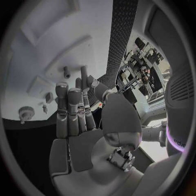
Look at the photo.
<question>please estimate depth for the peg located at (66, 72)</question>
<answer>9.2cm</answer>
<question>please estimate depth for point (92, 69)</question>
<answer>17.4cm</answer>
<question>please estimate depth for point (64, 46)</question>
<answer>6.9cm</answer>
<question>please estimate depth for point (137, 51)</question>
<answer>165.6cm</answer>
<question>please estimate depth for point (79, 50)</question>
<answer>9.2cm</answer>
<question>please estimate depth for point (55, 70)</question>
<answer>9.0cm</answer>
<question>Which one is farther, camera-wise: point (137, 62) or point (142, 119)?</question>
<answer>Point (142, 119)</answer>
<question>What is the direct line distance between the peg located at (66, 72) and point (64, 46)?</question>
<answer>4.1cm</answer>
